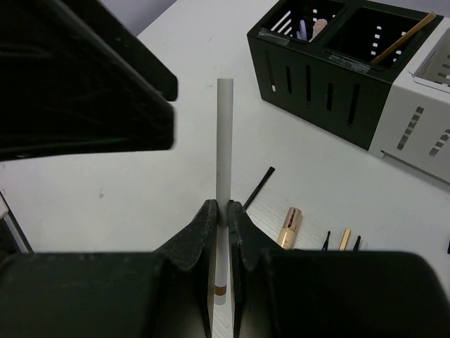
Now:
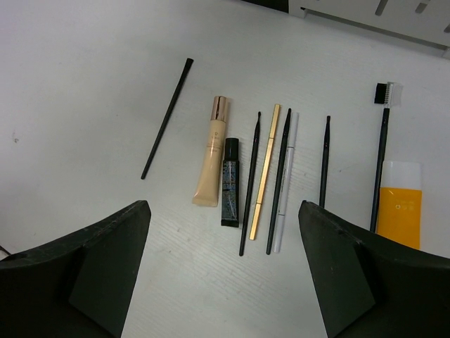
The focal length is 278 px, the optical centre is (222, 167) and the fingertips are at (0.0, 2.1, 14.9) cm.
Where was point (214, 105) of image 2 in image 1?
[288, 214]
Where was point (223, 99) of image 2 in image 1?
[298, 212]
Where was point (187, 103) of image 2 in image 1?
[262, 205]
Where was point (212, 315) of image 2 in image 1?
out of view
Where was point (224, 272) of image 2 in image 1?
out of view
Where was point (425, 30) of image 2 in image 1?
out of view
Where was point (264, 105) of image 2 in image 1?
[334, 226]
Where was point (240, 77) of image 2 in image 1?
[315, 196]
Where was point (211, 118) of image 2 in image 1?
[284, 226]
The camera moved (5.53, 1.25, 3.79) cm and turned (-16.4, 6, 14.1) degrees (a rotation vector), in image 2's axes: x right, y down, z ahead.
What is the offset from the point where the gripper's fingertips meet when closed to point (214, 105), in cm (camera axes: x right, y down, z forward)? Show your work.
In image 1: (288, 214)
Lens distortion: small
With the camera's turn undone = (288, 214) rotated by (16.4, -6, -14.1) degrees = (258, 121)
Parallax in x = 258 - 214 = 44 px
Pixels from centre = 258 - 222 = 36 px
Depth = (focal length * move right - pixels from centre * move ahead) / parallax = (278 * 5.53 - 36 * 3.79) / 44 = (1537.34 - 136.44) / 44 = 1400.9 / 44 = 31.8 cm
Right of the camera = (x - centre x) * depth / focal length = (214 - 222) * 31.8 / 278 = -0.9 cm
Down from the camera = (y - centre y) * depth / focal length = (105 - 167) * 31.8 / 278 = -7.1 cm
Offset = (right, down, depth) - fingertips = (-0.9, -7.1, 31.8) - (0.0, 2.1, 14.9) = (-0.9, -9.2, 16.9) cm
Would the fingertips close on that exact spot? no
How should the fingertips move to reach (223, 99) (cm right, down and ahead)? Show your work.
In image 1: (298, 212)
Lens distortion: small
With the camera's turn undone = (298, 212) rotated by (16.4, -6, -14.1) degrees = (267, 116)
Parallax in x = 267 - 223 = 44 px
Pixels from centre = 267 - 222 = 45 px
Depth = (focal length * move right - pixels from centre * move ahead) / parallax = (278 * 5.53 - 45 * 3.79) / 44 = (1537.34 - 170.55) / 44 = 1366.79 / 44 = 31.1 cm
Right of the camera = (x - centre x) * depth / focal length = (223 - 222) * 31.1 / 278 = 0.1 cm
Down from the camera = (y - centre y) * depth / focal length = (99 - 167) * 31.1 / 278 = -7.6 cm
Offset = (right, down, depth) - fingertips = (0.1, -7.6, 31.1) - (0.0, 2.1, 14.9) = (0.1, -9.7, 16.2) cm
Would the fingertips close on that exact spot? no
